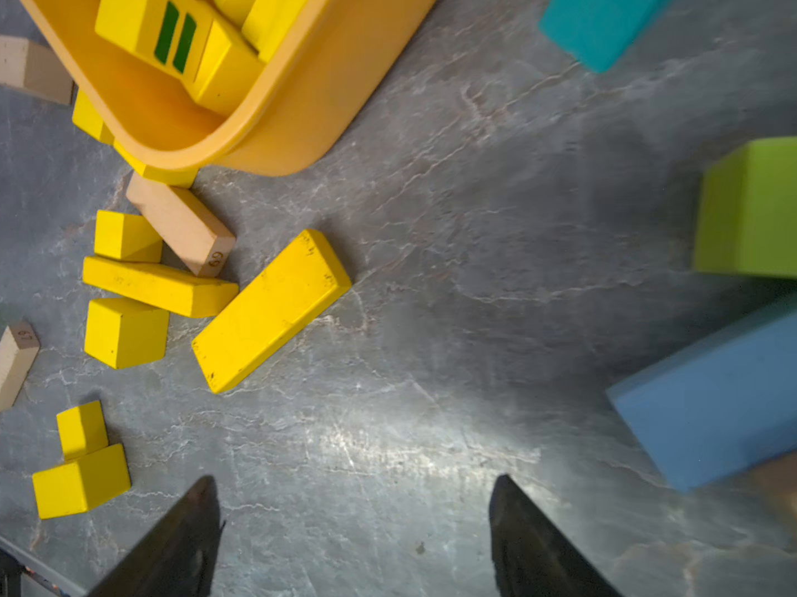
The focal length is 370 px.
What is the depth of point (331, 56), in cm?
12.0
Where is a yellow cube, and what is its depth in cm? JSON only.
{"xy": [127, 328], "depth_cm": 20.5}
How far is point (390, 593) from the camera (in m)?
0.16
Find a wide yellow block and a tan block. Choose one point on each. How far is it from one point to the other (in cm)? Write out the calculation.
Wide yellow block: pixel (304, 281), depth ≈ 16.4 cm
Tan block: pixel (193, 233), depth ≈ 19.5 cm
Difference across the image ≈ 6.6 cm
Depth difference = 19.5 - 16.4 = 3.1 cm
Straight-line distance = √(difference across the image² + depth difference²) = √(6.6² + 3.1²) = 7.3 cm
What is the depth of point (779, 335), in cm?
9.8
